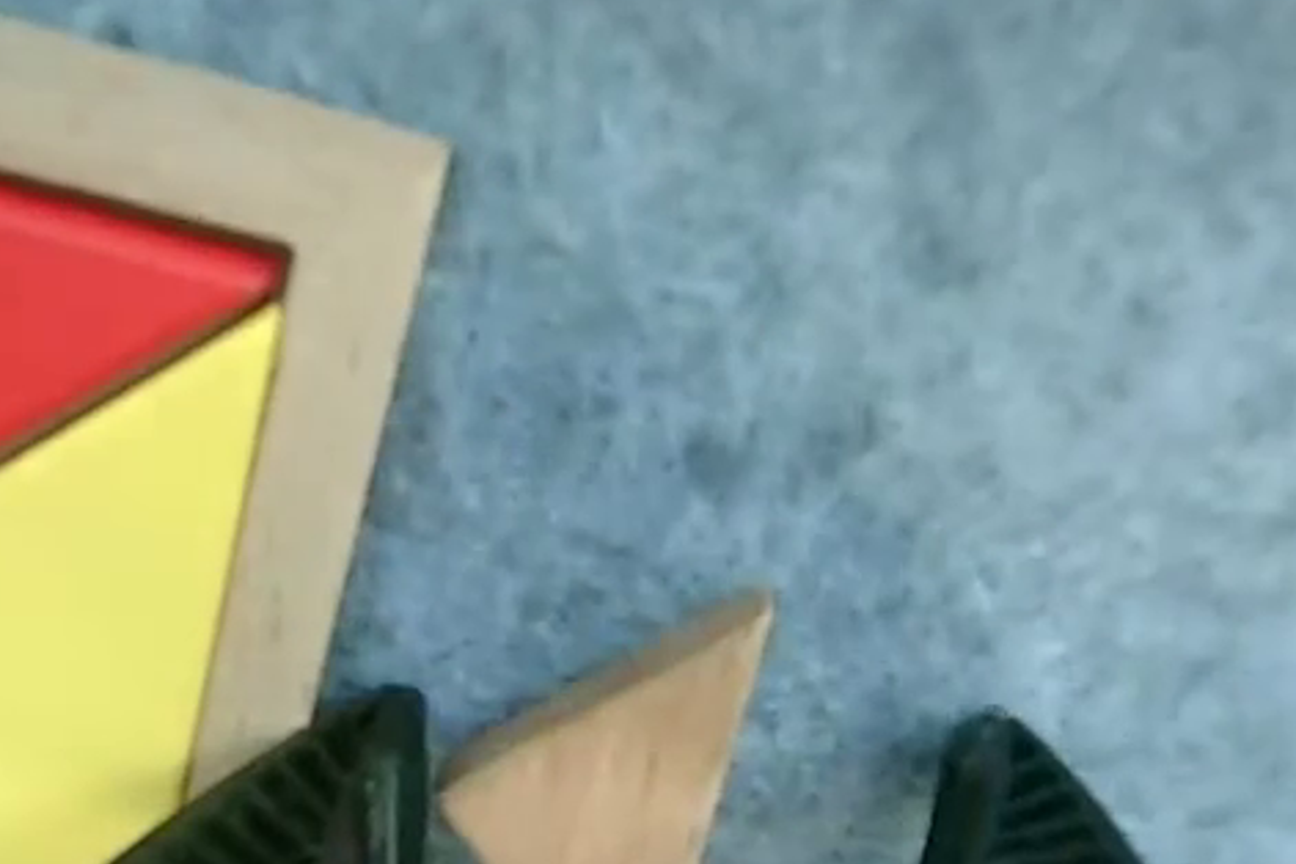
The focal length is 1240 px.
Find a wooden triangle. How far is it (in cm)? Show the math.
Position in the image: (581, 802)
Edge pixels: (463, 751), (708, 825)
Apparent size = sqrt((708 - 463)^2 + (825 - 751)^2) = 256 px
True size ≈ 2.3 cm
Distance = focal length * true size / apparent size = 1240 * 2.3 / 256 = 11.1 cm
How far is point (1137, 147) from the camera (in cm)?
9.7
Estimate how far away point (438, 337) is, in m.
0.104
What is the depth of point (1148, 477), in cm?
10.7
